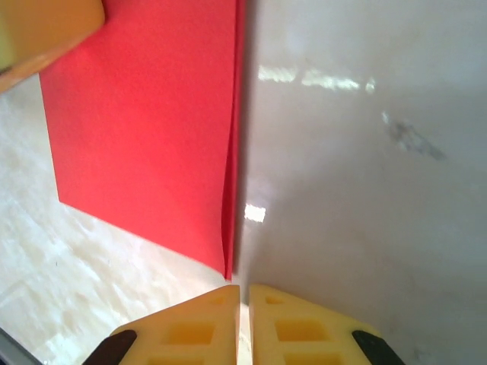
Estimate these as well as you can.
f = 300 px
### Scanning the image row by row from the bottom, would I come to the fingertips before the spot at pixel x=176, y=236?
yes

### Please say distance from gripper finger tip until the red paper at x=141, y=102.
roughly 2.7 inches

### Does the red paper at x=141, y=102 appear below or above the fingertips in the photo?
above

